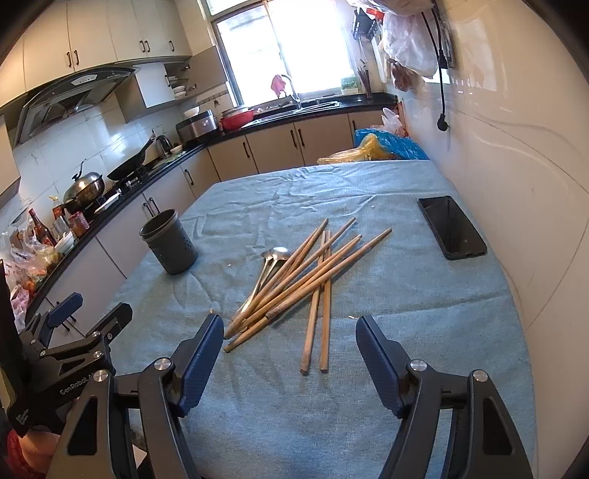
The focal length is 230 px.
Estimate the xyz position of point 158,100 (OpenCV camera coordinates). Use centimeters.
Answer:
(-106.4, -113.0, 136.0)

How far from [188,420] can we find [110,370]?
13.0cm

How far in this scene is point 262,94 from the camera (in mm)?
1910

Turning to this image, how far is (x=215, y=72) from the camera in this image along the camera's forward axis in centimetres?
167.2

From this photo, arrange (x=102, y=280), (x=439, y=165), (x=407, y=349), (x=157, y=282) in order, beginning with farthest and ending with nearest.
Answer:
(x=102, y=280)
(x=439, y=165)
(x=157, y=282)
(x=407, y=349)

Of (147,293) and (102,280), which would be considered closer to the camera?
(147,293)

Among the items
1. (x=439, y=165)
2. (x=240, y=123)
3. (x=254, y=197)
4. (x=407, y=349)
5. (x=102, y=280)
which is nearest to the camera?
(x=407, y=349)

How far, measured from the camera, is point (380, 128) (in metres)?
1.136

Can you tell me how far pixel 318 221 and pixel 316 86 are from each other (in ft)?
6.236

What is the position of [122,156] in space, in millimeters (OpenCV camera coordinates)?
(-1342, -687, 1370)

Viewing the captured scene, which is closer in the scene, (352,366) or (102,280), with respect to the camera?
(352,366)

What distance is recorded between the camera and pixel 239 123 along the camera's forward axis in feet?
5.674

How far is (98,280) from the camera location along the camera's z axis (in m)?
0.774

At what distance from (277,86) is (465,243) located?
1.774 meters

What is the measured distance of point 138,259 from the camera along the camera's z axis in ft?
3.385

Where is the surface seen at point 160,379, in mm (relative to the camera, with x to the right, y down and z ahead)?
(-48, 49, 61)

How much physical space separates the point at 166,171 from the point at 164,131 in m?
0.936

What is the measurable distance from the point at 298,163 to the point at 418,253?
1437mm

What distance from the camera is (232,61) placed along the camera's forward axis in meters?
1.697

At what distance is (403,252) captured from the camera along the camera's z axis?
1.008ft

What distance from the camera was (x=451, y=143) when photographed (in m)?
0.556

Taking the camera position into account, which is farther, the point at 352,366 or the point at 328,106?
the point at 328,106

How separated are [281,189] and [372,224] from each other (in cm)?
27.7
